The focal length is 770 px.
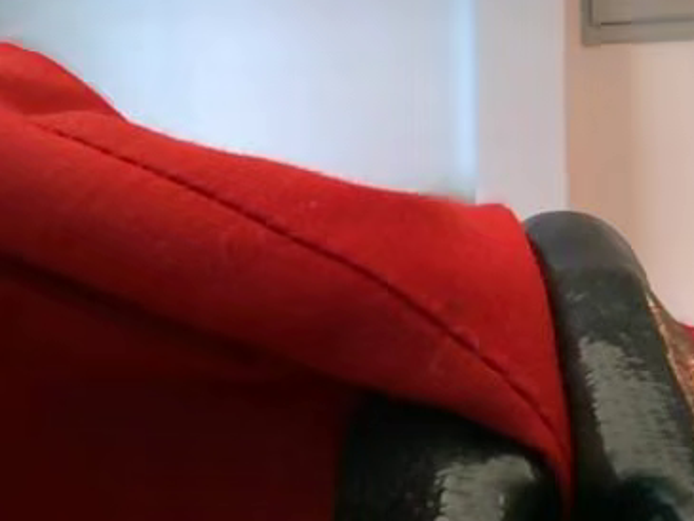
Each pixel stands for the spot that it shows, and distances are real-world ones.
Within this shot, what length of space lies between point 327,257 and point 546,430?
21 mm

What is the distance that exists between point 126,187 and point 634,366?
4.5 centimetres

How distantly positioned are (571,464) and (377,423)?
0.58 inches

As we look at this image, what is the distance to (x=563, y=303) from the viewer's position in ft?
0.216

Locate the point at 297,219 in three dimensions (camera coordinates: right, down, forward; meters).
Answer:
(-0.004, -0.003, 0.066)

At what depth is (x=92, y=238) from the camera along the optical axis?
0.067m

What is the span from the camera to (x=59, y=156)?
7.3 cm

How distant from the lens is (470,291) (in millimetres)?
63

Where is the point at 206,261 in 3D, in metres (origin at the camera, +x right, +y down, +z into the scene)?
(-0.011, 0.000, 0.063)

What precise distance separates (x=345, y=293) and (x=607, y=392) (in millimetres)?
21

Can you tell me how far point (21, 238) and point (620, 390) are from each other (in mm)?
52

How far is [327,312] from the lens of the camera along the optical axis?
6.1cm

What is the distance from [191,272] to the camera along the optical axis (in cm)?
6.4

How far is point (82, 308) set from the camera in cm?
7.1

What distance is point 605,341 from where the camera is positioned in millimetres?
61

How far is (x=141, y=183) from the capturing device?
0.227ft

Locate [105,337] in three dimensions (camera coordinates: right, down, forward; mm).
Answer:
(-22, 7, 71)
